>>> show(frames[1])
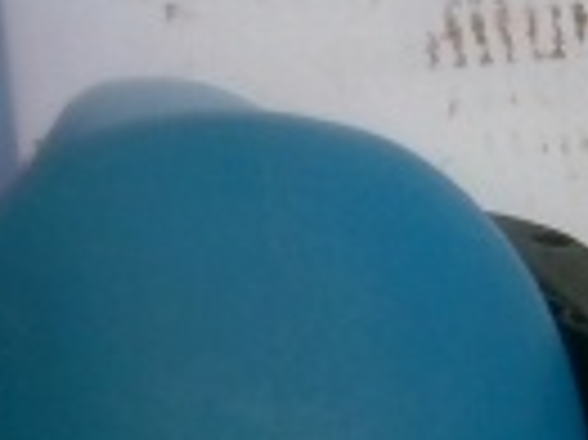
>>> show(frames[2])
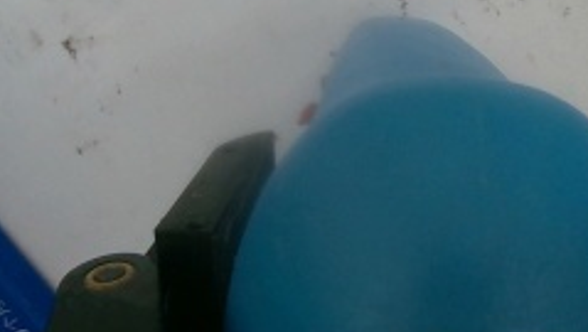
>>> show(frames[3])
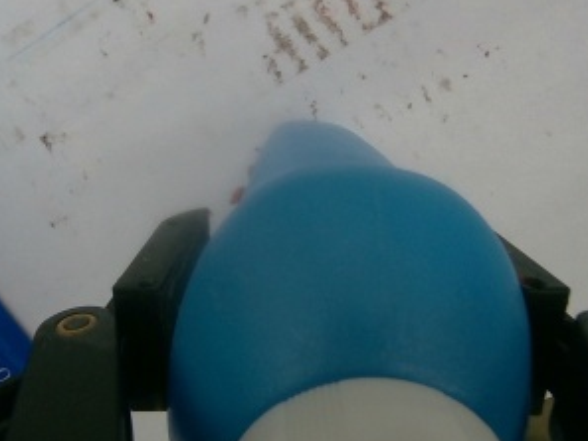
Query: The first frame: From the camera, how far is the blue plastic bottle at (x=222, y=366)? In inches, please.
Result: Approx. 2.6 inches
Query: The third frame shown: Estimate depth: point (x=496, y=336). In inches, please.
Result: Approx. 2.7 inches
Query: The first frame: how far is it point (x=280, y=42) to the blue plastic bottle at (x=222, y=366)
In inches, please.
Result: Approx. 15.1 inches
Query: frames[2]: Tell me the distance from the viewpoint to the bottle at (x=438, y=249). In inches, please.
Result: Approx. 2.4 inches
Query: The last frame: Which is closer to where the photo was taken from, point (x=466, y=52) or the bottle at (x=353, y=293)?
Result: The bottle at (x=353, y=293)
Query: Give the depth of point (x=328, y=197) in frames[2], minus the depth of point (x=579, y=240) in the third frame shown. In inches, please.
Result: -6.3 inches
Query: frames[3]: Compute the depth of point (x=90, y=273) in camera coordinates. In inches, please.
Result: Approx. 8.7 inches
